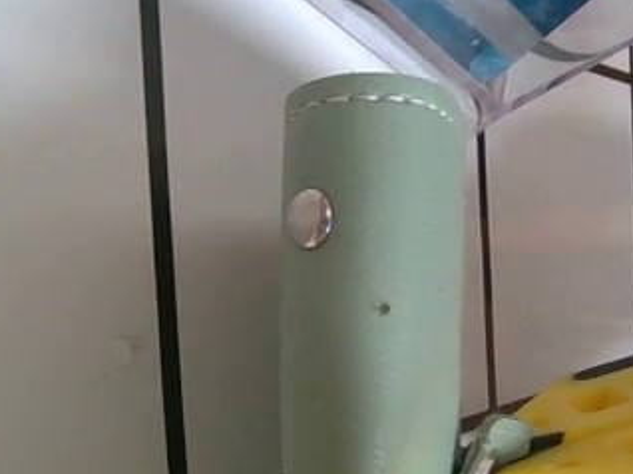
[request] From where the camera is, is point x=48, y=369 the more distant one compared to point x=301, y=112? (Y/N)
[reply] Y
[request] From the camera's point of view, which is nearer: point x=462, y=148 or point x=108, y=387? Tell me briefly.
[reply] Closer: point x=462, y=148
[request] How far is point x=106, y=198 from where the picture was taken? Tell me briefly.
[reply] It's about 13 cm away.
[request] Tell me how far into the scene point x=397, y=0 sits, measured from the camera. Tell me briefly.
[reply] The camera is 17 cm from point x=397, y=0.
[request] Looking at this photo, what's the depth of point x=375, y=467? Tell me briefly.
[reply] Somewhere near 8 cm.
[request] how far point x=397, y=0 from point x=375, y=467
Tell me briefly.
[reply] Estimated: 11 cm.
